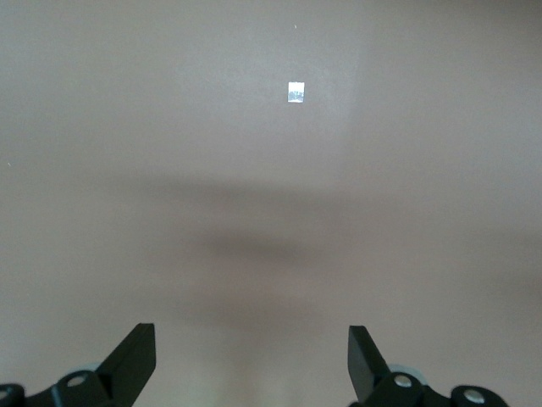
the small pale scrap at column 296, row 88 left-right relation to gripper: right
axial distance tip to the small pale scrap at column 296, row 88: 0.359 metres
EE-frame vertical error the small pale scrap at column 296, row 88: up: 0.214 metres
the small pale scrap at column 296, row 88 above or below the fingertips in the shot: above
